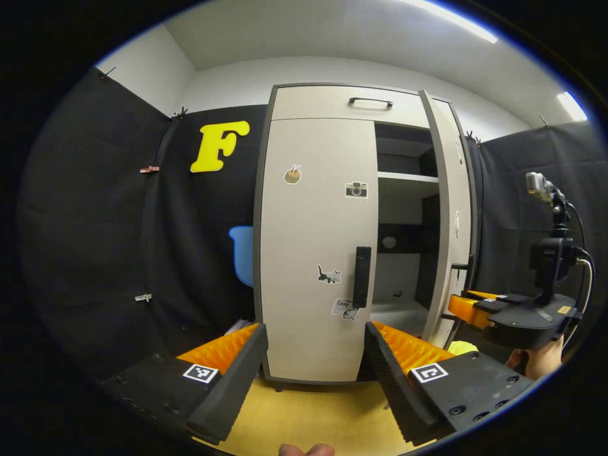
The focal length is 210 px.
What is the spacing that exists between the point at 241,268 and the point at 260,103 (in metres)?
0.995

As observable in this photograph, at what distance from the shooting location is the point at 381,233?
0.713m

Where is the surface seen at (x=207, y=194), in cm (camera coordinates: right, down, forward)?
(-46.3, -18.1, 88.1)

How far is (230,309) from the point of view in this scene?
88.7cm

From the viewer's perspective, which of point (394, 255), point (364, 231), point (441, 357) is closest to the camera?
point (441, 357)

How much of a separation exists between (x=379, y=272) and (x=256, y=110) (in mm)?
1067

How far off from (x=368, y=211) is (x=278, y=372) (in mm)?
589

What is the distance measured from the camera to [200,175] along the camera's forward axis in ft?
2.884

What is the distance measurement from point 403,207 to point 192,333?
128.1cm

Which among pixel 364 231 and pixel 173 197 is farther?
pixel 173 197

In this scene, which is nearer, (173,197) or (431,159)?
(431,159)

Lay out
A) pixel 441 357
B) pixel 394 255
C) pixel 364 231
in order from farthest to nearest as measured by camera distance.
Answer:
pixel 394 255
pixel 364 231
pixel 441 357

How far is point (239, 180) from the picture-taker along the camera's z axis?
0.880 m

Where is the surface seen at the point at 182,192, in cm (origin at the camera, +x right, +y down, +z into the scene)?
(-60.2, -20.2, 86.2)

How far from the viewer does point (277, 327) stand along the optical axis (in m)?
0.459

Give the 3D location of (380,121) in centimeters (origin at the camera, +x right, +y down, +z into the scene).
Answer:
(19.3, -31.3, 42.9)

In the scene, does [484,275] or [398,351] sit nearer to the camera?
[398,351]

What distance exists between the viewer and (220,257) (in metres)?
0.883

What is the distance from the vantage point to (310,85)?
450 millimetres

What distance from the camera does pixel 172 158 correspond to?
2.780 ft

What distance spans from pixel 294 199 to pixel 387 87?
1.569ft

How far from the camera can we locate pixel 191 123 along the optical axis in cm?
86.8

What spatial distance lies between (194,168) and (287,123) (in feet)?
2.131
